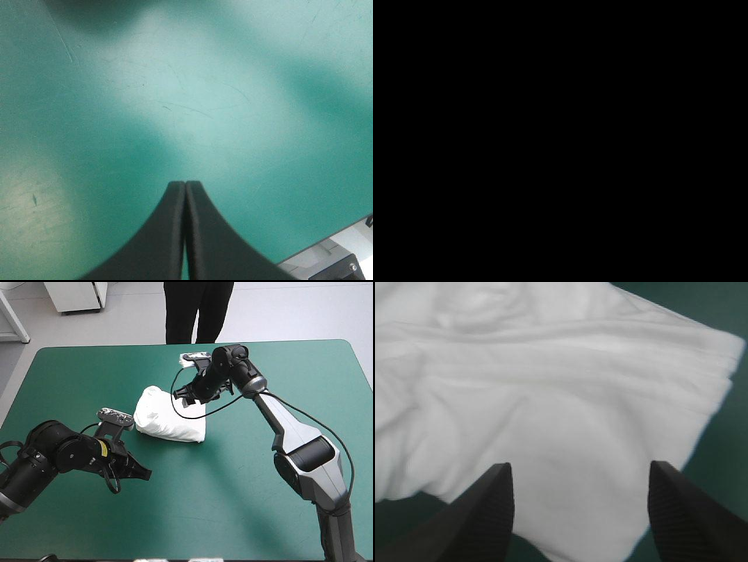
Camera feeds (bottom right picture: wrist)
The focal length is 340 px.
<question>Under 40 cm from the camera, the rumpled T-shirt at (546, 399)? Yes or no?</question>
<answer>Yes</answer>
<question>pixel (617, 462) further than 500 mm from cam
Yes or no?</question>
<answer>No</answer>
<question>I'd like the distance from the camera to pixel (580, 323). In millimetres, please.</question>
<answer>I'd say 213 mm.</answer>
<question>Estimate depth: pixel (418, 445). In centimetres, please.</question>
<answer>That's 26.6 cm.</answer>
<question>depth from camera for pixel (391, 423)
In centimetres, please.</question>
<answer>Roughly 27.0 cm from the viewpoint.</answer>
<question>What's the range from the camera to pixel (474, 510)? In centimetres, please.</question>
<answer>It's about 9.0 cm away.</answer>
